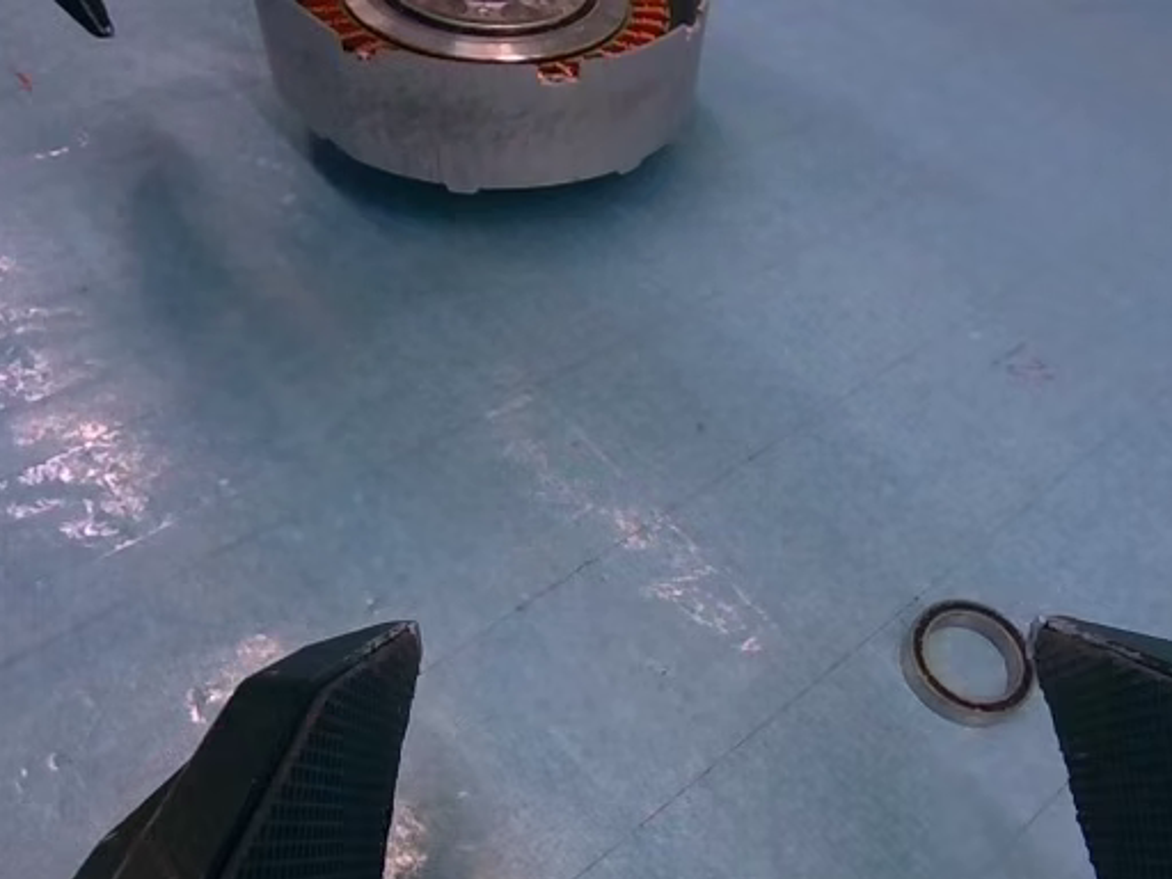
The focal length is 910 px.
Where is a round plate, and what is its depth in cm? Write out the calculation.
Location: (980, 619)
Edge pixels: (920, 615), (1012, 708)
Size in pixels = sqrt((1012 - 920)^2 + (708 - 615)^2) = 131 px
Actual size ≈ 2.0 cm
Distance from the camera = focal length * actual size / size in pixels = 910 * 2.0 / 131 = 13.9 cm
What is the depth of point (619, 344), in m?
0.183
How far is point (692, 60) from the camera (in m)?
0.204
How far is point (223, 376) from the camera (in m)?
0.167
